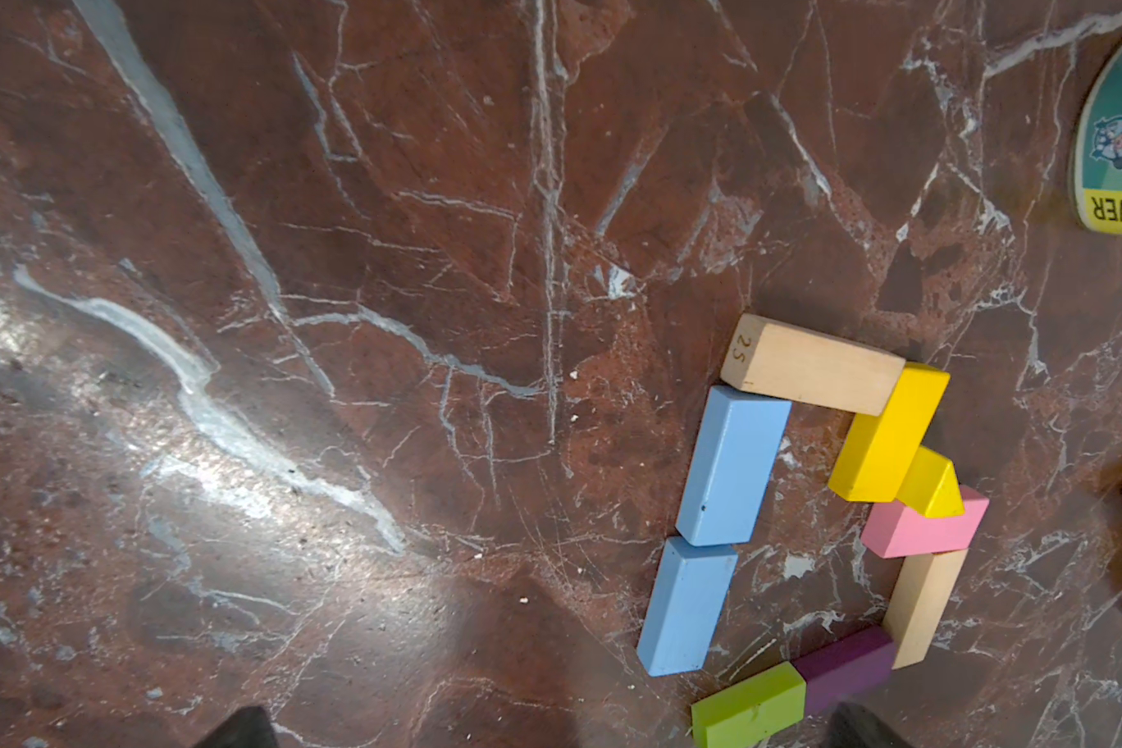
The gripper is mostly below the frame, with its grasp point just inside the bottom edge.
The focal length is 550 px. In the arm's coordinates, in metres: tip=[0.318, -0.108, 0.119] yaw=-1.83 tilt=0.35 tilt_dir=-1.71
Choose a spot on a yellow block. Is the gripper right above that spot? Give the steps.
Yellow block: pixel (877, 453)
Spot straight below the gripper: (440, 446)
Offset right in the image ≈ 0.185 m
Offset up in the image ≈ -0.026 m
Image right, in the arm's axes = (cos(yaw), sin(yaw)) = (cos(-1.83), sin(-1.83)) = (-0.256, -0.967)
Image up, in the arm's axes = (-sin(yaw), cos(yaw)) = (0.967, -0.256)
Move = offset right * image right + offset up * image up = 0.185 * (-0.256, -0.967) + (-0.026) * (0.967, -0.256) = (-0.073, -0.172) m
Goal = tip + move = (0.318, -0.108) + (-0.073, -0.172) = (0.245, -0.280) m
Distance to move = sqrt((-0.073)^2 + (-0.172)^2) = 0.187 m
Lined up (within 0.02 m)? 0.187 >= 0.02, so no
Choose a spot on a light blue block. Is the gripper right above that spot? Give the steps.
Light blue block: pixel (736, 442)
Spot straight below the gripper: (440, 446)
Offset right in the image ≈ 0.109 m
Offset up in the image ≈ -0.009 m
Image right, in the arm's axes = (cos(yaw), sin(yaw)) = (cos(-1.83), sin(-1.83)) = (-0.256, -0.967)
Image up, in the arm's axes = (-sin(yaw), cos(yaw)) = (0.967, -0.256)
Move = offset right * image right + offset up * image up = 0.109 * (-0.256, -0.967) + (-0.009) * (0.967, -0.256) = (-0.037, -0.103) m
Goal = tip + move = (0.318, -0.108) + (-0.037, -0.103) = (0.281, -0.211) m
Distance to move = sqrt((-0.037)^2 + (-0.103)^2) = 0.109 m
Lined up (within 0.02 m)? 0.109 >= 0.02, so no
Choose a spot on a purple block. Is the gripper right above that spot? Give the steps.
Purple block: pixel (845, 668)
Spot straight below the gripper: (440, 446)
Offset right in the image ≈ 0.203 m
Offset up in the image ≈ -0.154 m
Image right, in the arm's axes = (cos(yaw), sin(yaw)) = (cos(-1.83), sin(-1.83)) = (-0.256, -0.967)
Image up, in the arm's axes = (-sin(yaw), cos(yaw)) = (0.967, -0.256)
Move = offset right * image right + offset up * image up = 0.203 * (-0.256, -0.967) + (-0.154) * (0.967, -0.256) = (-0.201, -0.157) m
Goal = tip + move = (0.318, -0.108) + (-0.201, -0.157) = (0.117, -0.265) m
Distance to move = sqrt((-0.201)^2 + (-0.157)^2) = 0.255 m
Lined up (within 0.02 m)? 0.255 >= 0.02, so no
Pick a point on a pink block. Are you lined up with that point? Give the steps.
Pink block: pixel (900, 535)
Spot straight below the gripper: (440, 446)
Offset right in the image ≈ 0.213 m
Offset up in the image ≈ -0.073 m
Image right, in the arm's axes = (cos(yaw), sin(yaw)) = (cos(-1.83), sin(-1.83)) = (-0.256, -0.967)
Image up, in the arm's axes = (-sin(yaw), cos(yaw)) = (0.967, -0.256)
Move = offset right * image right + offset up * image up = 0.213 * (-0.256, -0.967) + (-0.073) * (0.967, -0.256) = (-0.125, -0.187) m
Goal = tip + move = (0.318, -0.108) + (-0.125, -0.187) = (0.193, -0.295) m
Distance to move = sqrt((-0.125)^2 + (-0.187)^2) = 0.225 m
Lined up (within 0.02 m)? 0.225 >= 0.02, so no
